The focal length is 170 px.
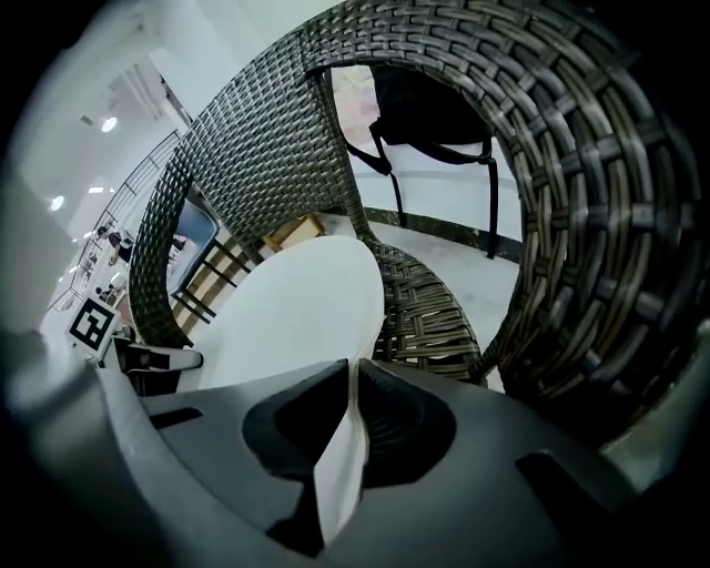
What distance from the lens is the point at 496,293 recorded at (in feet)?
1.431

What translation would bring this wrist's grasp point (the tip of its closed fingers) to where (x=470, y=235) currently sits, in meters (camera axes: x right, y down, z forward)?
(0.431, -0.226, 0.411)

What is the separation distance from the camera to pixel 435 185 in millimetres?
479

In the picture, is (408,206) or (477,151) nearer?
(477,151)

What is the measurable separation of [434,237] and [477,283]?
0.849 ft

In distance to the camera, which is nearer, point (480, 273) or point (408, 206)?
point (480, 273)

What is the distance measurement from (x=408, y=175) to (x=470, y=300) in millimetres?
470

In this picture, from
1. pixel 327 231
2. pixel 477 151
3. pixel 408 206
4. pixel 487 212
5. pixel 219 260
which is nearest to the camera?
pixel 477 151

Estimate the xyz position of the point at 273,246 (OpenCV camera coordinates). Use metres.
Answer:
(-0.409, -0.191, 0.803)

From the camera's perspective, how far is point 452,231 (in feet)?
1.861

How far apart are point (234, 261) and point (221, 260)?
0.698 m

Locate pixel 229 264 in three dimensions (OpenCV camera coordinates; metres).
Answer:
(-1.043, -0.163, 1.220)

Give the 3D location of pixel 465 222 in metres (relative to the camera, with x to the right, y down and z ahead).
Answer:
(0.390, -0.214, 0.499)

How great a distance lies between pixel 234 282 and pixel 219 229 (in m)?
0.620

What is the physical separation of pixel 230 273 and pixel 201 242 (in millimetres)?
667

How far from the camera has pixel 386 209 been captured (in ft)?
2.363

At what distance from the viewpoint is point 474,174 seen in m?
0.362

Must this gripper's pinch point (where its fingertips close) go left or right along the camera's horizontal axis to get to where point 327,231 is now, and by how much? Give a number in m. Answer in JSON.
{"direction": "left", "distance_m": 0.146}

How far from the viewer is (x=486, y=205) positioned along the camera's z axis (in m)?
0.403

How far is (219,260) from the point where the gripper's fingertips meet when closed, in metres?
1.756

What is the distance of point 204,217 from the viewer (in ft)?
2.159

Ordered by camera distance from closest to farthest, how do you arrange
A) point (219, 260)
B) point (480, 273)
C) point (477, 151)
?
point (477, 151)
point (480, 273)
point (219, 260)

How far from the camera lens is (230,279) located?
1260mm

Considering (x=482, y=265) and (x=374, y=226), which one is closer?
(x=482, y=265)

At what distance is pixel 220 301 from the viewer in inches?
46.91

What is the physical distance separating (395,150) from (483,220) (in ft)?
1.202
